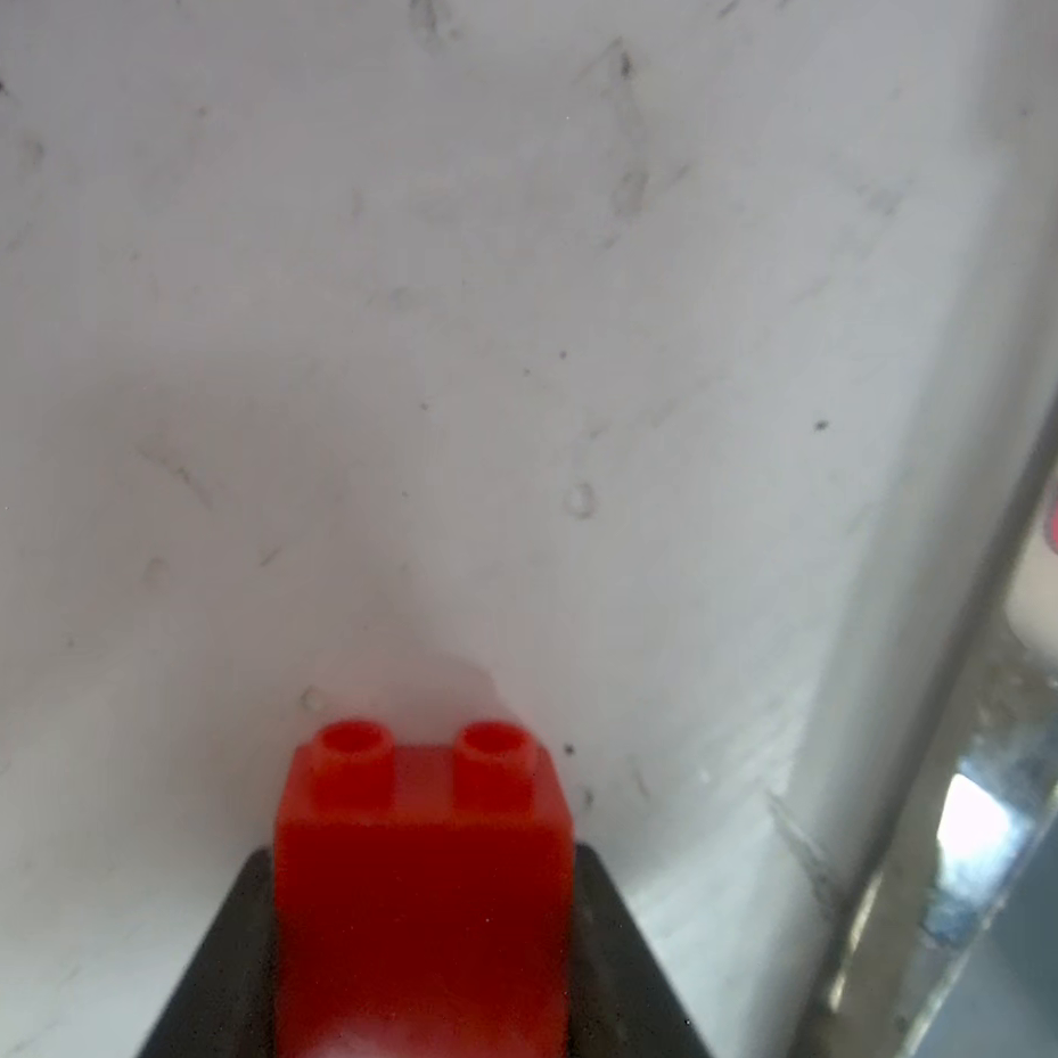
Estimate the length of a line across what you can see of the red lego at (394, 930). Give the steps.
Physical span ~ 3.0 cm
Edges: (279, 930), (568, 930)
Apparent span = 568 - 279 = 289 px
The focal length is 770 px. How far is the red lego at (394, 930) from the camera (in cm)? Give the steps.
Depth = focal length * physical span / apparent span = 770 * 3.0 / 289 = 8.0 cm
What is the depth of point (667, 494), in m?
0.092
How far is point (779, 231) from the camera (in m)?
0.089
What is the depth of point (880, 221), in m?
0.088
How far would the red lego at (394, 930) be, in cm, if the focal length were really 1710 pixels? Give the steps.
Depth = focal length * physical span / apparent span = 1710 * 3.0 / 289 = 17.8 cm
